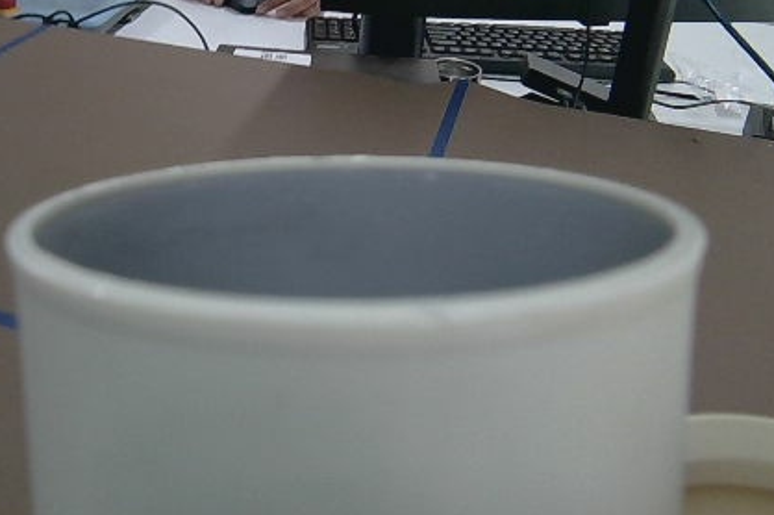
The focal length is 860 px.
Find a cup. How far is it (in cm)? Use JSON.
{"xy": [358, 373], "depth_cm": 8.6}
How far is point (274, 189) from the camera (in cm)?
14.8
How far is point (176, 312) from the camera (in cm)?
8.7
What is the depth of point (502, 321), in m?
0.087
